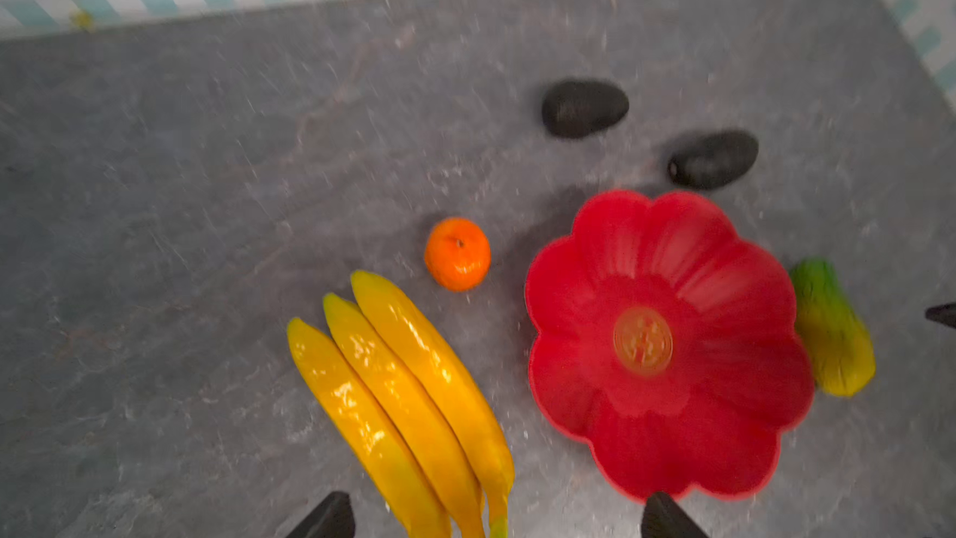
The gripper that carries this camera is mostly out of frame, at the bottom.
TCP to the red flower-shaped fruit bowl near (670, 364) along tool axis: 9 inches
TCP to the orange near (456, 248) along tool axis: 10 inches
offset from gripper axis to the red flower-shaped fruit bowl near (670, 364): right: 7 inches, down: 5 inches
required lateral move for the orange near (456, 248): left
